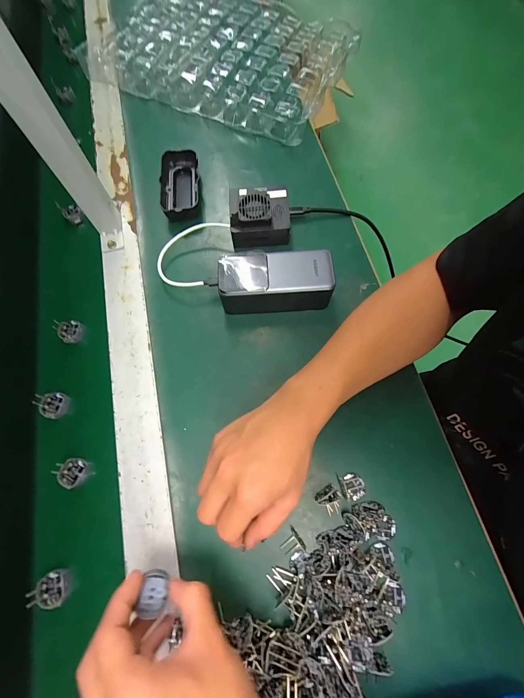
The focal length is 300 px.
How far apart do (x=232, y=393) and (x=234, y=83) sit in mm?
470

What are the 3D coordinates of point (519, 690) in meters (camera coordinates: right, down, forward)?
(0.210, 0.279, 0.244)

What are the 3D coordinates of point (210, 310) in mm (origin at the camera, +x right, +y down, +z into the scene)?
(-62, -46, 362)

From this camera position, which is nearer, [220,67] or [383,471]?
[383,471]

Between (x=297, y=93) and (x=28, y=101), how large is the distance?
0.363m

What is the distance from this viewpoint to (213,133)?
0.476 metres

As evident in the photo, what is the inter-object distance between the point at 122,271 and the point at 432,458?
1.424 ft

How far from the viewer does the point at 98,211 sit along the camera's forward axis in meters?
0.374

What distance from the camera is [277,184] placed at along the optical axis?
44.6 cm

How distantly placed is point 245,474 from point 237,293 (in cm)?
18.7

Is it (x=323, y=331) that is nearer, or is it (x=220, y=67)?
(x=323, y=331)

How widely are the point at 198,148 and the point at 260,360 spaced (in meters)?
0.355

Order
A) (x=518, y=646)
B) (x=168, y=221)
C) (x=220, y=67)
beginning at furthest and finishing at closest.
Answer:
(x=220, y=67), (x=168, y=221), (x=518, y=646)

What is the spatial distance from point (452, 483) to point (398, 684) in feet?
0.587

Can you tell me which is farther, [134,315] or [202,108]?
[202,108]

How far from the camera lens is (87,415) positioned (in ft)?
1.186

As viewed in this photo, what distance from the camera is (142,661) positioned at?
17.4 cm

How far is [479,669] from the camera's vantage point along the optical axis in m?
0.256

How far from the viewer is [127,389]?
0.343 metres

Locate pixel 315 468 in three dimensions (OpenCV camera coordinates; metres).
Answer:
(0.056, 0.125, 0.313)

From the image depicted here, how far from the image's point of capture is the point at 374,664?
24.7 centimetres

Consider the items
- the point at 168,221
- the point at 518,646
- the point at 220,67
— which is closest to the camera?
the point at 518,646

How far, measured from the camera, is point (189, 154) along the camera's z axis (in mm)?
428
